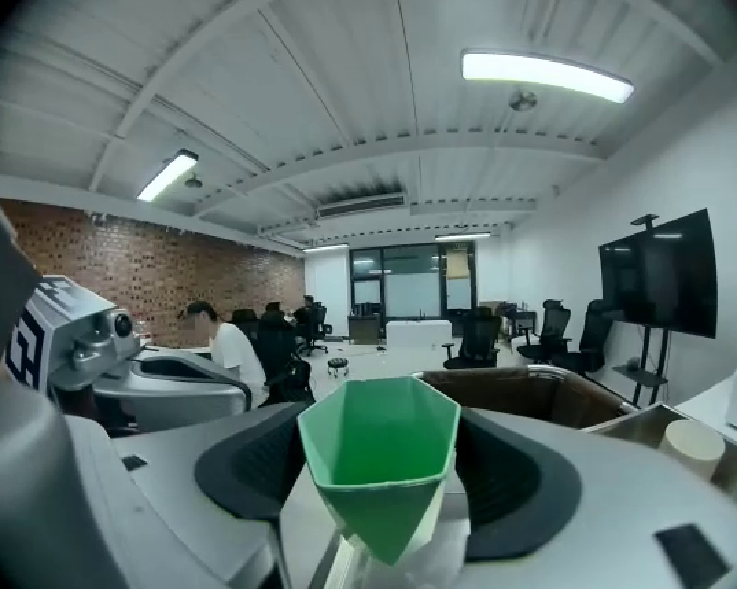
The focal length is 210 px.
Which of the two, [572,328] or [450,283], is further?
[450,283]

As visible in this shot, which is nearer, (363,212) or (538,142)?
(538,142)

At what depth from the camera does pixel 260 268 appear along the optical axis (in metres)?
4.33

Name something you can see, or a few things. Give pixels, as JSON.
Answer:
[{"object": "green faceted cup", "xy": [378, 452]}]

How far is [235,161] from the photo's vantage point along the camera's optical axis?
2008 millimetres

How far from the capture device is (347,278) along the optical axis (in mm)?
4747

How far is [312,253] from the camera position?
4.90 metres

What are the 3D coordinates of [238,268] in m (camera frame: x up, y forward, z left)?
(0.532, 3.739, 2.556)

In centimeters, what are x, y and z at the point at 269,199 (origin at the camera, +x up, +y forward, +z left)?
(151.8, 303.5, 158.1)

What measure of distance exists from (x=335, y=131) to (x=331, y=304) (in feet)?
11.87

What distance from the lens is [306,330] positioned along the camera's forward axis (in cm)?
431.0

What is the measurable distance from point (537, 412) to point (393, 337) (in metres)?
4.16

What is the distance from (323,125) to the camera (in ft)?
5.57

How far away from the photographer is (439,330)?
4245 mm

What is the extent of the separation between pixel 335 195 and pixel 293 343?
8.043 ft

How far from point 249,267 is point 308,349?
7.082 ft

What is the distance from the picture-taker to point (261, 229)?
12.962 feet

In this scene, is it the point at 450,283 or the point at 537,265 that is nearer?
the point at 537,265
